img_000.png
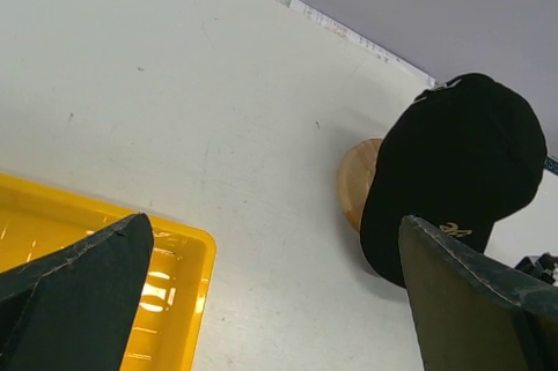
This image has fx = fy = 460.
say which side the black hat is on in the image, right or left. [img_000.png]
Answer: right
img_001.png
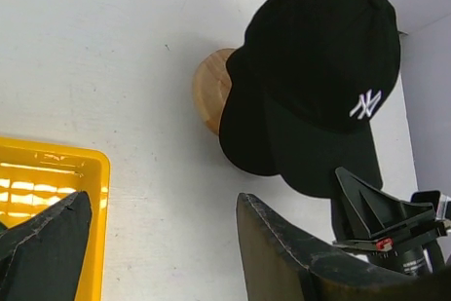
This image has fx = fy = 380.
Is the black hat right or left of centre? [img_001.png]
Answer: right
